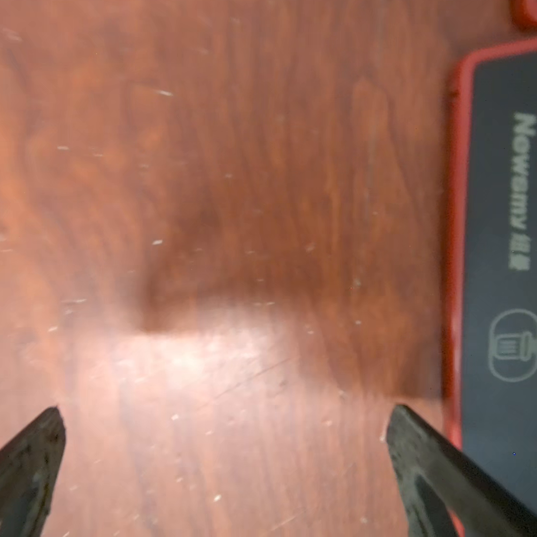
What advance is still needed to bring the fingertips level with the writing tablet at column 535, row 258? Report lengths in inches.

0.6 in forward.

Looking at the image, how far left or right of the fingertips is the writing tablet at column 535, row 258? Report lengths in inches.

I'd say 3.2 in to the right.

